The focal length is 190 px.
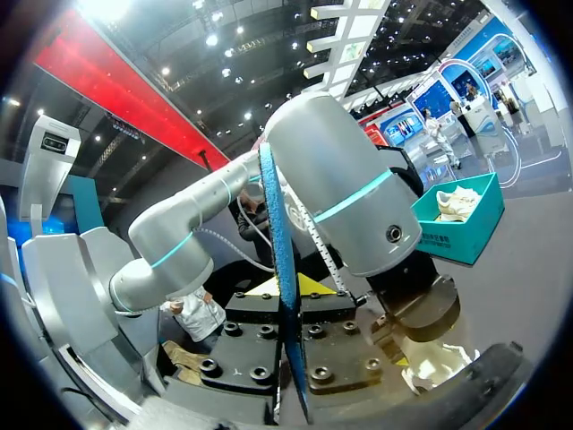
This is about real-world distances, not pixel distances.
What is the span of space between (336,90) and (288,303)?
25.695ft

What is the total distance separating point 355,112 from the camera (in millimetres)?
6754

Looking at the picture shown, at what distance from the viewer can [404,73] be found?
5754 millimetres

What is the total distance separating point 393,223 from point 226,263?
2.84 m

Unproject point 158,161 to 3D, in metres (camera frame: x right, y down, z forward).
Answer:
(-4.553, -1.551, 5.287)

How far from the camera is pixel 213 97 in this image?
4520 millimetres

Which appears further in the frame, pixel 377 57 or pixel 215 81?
pixel 377 57

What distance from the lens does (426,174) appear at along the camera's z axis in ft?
15.78

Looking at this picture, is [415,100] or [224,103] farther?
[415,100]

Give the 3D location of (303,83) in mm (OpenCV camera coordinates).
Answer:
(434, -4309, 5661)

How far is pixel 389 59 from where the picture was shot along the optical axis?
16.593 feet

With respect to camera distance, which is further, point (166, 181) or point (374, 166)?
point (166, 181)

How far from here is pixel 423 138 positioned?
16.887ft

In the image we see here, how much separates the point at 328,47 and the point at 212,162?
5542 millimetres

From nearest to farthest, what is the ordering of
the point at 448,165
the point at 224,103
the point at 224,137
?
the point at 448,165
the point at 224,103
the point at 224,137

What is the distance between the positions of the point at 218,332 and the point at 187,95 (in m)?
5.40

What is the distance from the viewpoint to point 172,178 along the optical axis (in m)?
5.67

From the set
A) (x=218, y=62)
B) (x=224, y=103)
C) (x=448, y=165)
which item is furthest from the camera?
(x=224, y=103)

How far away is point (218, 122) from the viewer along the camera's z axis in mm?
5502

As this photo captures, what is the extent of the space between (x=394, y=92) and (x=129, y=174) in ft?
35.03

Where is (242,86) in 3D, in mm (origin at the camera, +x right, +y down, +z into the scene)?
(-1434, -3553, 4681)

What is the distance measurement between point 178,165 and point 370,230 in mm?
7110

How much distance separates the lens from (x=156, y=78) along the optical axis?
2917 millimetres
